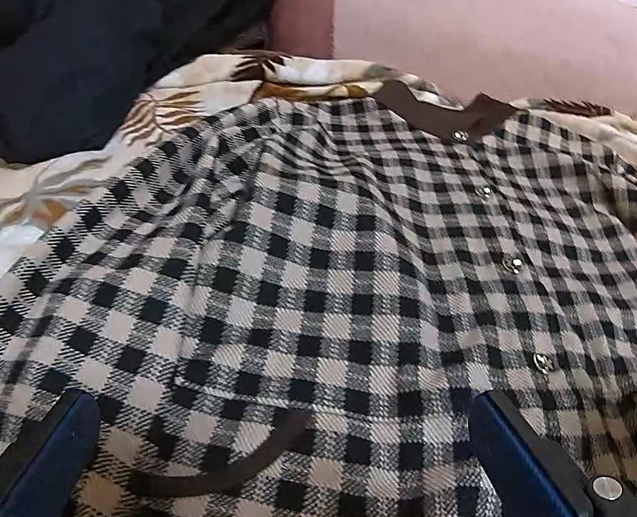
<question>Is the spot at pixel [450, 184] less than 82 cm away from where the picture was taken?</question>
<answer>yes</answer>
<question>Please tell me whether the spot at pixel [56, 81] or the spot at pixel [409, 379] is farther from the camera. Reply in plain English.</question>
<answer>Of the spot at pixel [56, 81] and the spot at pixel [409, 379], the one with the larger depth is the spot at pixel [56, 81].</answer>
<question>So how far away from us is the spot at pixel [94, 82] in this picture? I need it in cm. Roughly is fine. Reply in plain English.</question>
<answer>The range from the camera to the spot at pixel [94, 82] is 39 cm.</answer>
<question>The spot at pixel [585, 252] or the spot at pixel [578, 377]: which one is farther away from the camera? Reply in plain English.</question>
<answer>Checking the spot at pixel [585, 252] against the spot at pixel [578, 377], the farther from the camera turns out to be the spot at pixel [585, 252].</answer>
<question>How far off is the spot at pixel [112, 63] from whoever took this picture? I need it in cm. Roughly is fine. Reply in plain English.</question>
<answer>The spot at pixel [112, 63] is at a depth of 40 cm.</answer>
